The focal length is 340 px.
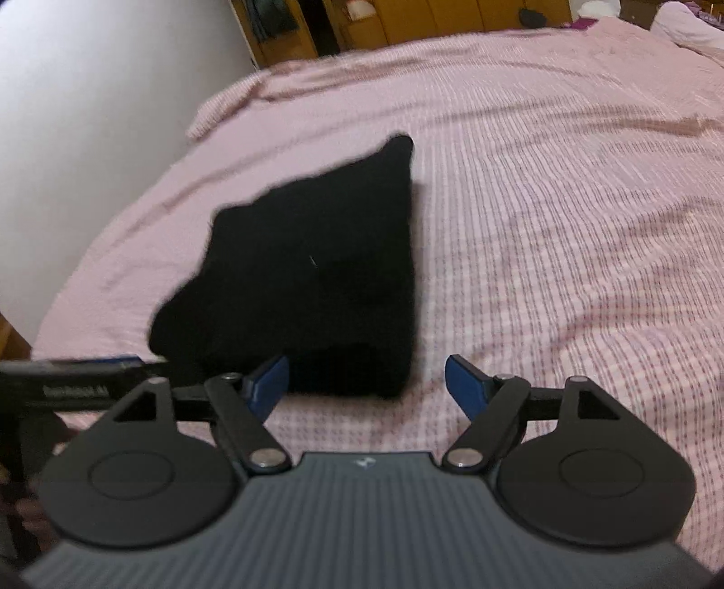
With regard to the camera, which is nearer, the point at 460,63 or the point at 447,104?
the point at 447,104

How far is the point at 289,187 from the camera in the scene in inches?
11.82

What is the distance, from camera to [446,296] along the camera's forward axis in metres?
0.23

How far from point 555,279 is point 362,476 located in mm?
200

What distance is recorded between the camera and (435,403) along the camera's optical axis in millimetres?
181

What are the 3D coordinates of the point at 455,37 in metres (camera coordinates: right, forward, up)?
(0.324, 0.970, 0.903)

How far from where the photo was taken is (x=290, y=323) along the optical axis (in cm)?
20.0

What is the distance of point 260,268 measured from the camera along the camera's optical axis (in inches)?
9.27

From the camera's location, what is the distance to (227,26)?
253.9 centimetres

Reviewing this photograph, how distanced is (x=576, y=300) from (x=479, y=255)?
0.08 metres

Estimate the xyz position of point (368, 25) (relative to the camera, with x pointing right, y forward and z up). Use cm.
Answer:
(0.1, 233.8, 226.3)

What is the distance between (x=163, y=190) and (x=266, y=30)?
2912mm

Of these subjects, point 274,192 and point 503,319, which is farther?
point 274,192

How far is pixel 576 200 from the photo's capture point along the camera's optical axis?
0.789ft

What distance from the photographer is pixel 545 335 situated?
176 millimetres

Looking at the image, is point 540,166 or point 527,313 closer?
point 527,313

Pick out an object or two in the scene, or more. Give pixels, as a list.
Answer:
- white wall (91, 113)

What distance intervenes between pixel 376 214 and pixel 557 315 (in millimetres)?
137
